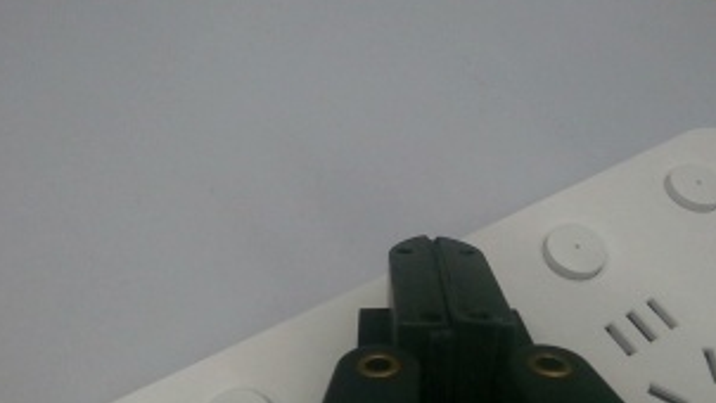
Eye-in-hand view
Q1. If the round button @ [574, 254] is towed to the right on screen, is it being pulled toward the power strip?
A1. Yes

Q2. To drag a cursor across this photo from the round button @ [574, 254] to the power strip, which way would you move the mouse, right or left?
A2. Right

